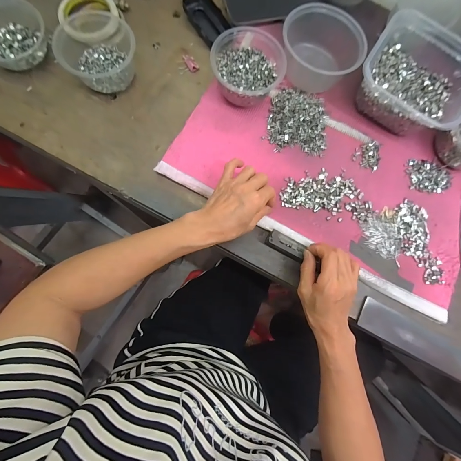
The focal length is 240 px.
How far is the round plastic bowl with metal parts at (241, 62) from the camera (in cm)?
39.5
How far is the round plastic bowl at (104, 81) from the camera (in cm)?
39.0
